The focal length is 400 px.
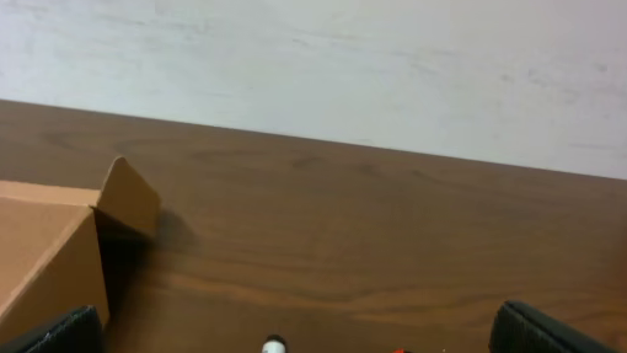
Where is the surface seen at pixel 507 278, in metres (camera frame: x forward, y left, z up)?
(0.397, -0.188, -0.100)

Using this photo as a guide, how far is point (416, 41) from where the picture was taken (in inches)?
22.00

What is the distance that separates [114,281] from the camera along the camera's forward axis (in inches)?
12.44

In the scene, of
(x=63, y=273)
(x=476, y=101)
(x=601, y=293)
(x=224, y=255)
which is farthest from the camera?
(x=476, y=101)

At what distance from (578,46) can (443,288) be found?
0.413m

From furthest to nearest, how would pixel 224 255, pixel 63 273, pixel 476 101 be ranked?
pixel 476 101 > pixel 224 255 > pixel 63 273

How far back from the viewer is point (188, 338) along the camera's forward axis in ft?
0.917

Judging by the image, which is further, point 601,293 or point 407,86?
point 407,86

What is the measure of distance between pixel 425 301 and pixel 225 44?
0.422 m

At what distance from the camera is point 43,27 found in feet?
1.782

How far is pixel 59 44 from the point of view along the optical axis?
0.555 metres

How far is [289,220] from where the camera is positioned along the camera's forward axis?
1.404 ft

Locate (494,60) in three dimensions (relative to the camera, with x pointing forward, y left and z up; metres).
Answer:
(0.572, -0.250, 0.160)

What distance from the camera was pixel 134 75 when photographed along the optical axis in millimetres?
578

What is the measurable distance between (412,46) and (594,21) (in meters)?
0.234

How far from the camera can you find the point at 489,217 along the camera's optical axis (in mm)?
499

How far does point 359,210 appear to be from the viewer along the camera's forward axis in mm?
466

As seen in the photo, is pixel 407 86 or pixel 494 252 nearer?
pixel 494 252

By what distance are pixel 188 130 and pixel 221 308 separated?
13.78 inches

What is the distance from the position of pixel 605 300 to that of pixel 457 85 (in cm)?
32.6

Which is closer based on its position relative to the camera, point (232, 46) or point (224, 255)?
point (224, 255)

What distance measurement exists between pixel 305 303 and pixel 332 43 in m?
0.371

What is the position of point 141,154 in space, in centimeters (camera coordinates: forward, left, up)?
(50.9, 22.5, 2.9)
